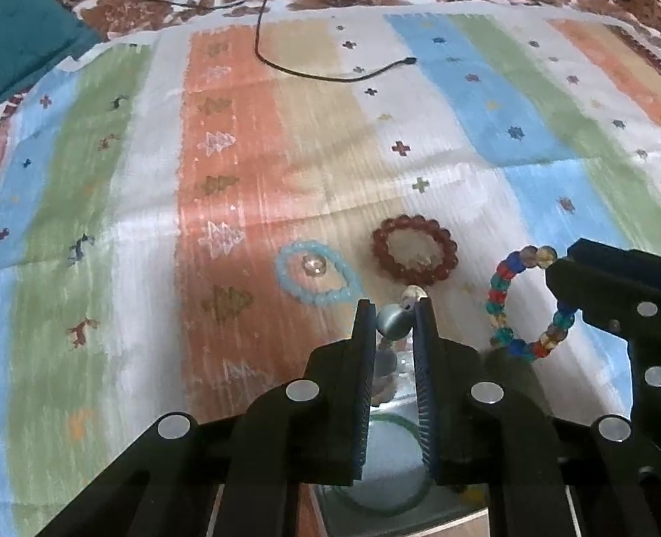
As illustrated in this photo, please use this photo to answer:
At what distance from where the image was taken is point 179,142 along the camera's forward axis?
41.7 cm

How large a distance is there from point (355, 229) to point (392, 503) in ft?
0.732

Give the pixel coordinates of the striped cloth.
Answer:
(251, 146)

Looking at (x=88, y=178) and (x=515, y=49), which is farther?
(x=515, y=49)

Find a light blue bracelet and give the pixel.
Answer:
(315, 272)

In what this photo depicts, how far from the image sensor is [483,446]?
2.64 inches

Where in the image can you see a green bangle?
[386, 468]

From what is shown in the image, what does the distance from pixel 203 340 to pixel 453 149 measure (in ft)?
1.002

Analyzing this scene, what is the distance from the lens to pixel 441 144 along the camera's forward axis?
41.1cm

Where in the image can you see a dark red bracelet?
[415,249]

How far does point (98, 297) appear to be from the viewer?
0.316 meters

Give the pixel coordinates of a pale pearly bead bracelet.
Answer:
(393, 322)

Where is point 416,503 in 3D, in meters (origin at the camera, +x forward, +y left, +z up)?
(0.233, -0.049, -0.153)

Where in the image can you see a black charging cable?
(326, 79)

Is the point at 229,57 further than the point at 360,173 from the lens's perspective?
Yes

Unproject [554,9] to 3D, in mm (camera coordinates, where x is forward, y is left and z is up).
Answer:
(643, -454, 533)

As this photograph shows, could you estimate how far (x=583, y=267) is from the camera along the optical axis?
126 millimetres

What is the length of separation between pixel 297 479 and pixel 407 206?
322 millimetres

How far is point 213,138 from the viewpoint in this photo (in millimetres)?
418

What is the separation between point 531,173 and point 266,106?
11.87 inches

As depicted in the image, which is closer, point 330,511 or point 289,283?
point 330,511

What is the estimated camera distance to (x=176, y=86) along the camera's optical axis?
18.55 inches

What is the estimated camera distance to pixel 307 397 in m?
0.080
